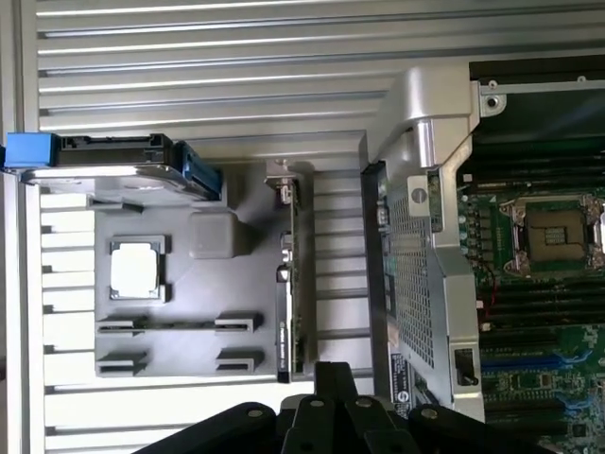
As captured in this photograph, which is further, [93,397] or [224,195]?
[93,397]

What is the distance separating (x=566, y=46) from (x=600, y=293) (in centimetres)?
25.2

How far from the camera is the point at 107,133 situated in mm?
379

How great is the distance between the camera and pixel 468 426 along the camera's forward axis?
9.5 cm

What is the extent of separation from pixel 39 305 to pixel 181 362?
0.158 m

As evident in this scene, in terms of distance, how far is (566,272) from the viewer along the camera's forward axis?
0.348m

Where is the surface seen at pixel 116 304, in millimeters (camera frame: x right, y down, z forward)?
(-178, 70, 356)

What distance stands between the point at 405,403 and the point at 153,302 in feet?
0.841

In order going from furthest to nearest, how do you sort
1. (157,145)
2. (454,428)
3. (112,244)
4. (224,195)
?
1. (112,244)
2. (224,195)
3. (157,145)
4. (454,428)

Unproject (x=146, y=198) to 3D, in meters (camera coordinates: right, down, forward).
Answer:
(-0.130, -0.028, 0.312)

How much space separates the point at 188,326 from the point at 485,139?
327mm

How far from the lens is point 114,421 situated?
1.210ft

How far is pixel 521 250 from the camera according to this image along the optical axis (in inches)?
13.72

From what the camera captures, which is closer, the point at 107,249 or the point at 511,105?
the point at 511,105

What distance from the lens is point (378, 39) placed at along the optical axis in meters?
0.381

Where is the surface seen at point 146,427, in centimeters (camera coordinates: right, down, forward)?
(-15.5, 19.6, 36.8)

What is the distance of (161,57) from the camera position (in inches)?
15.02

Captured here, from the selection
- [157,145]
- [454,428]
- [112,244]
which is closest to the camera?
[454,428]

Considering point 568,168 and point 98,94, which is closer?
point 568,168

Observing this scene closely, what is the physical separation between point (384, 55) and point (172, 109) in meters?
0.224

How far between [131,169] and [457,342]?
0.212m

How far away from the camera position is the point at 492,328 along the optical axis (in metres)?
0.343

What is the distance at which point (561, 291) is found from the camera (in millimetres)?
347
